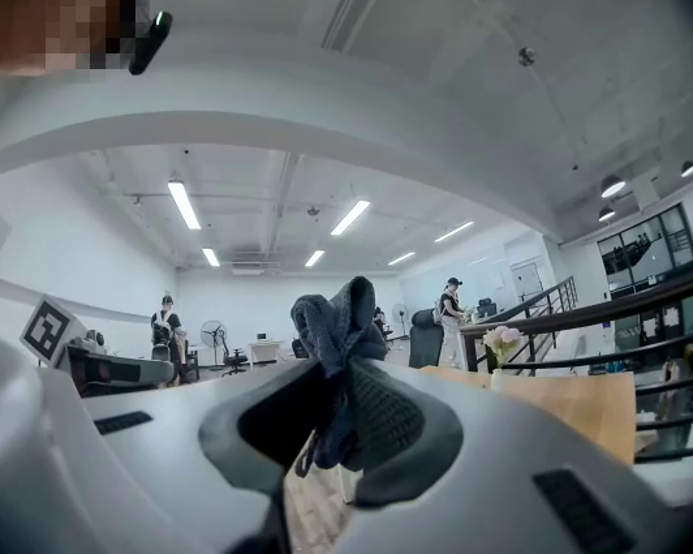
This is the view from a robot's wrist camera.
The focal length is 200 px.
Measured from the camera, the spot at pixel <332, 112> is 95 cm away.
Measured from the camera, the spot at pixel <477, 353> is 111 cm away.
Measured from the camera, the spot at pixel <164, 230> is 325 cm away.
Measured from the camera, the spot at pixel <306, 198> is 356 cm away.
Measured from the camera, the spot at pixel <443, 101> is 179 cm away.
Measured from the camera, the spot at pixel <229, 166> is 233 cm away.
